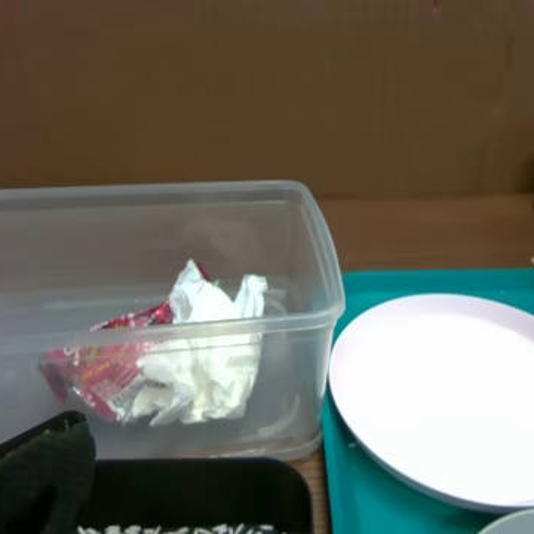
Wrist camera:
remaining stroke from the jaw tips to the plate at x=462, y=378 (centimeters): 19.6
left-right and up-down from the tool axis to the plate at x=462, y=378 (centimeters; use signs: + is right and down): [+9.5, +14.4]
